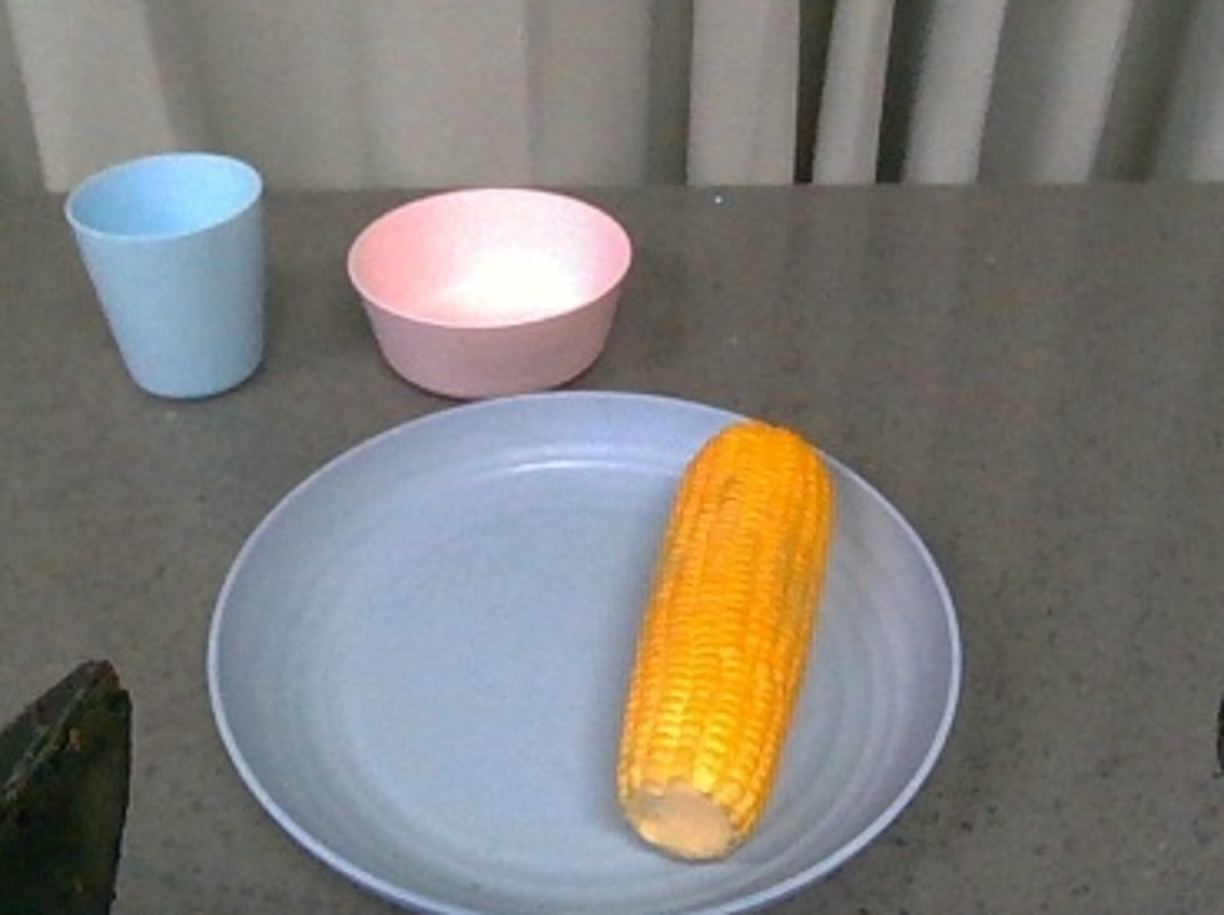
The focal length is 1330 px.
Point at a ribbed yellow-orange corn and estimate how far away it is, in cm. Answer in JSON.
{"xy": [741, 571], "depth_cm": 38.4}
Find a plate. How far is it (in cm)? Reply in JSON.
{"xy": [422, 621], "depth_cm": 43.3}
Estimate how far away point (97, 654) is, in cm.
43.0
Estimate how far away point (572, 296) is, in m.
0.595
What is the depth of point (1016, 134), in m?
0.729
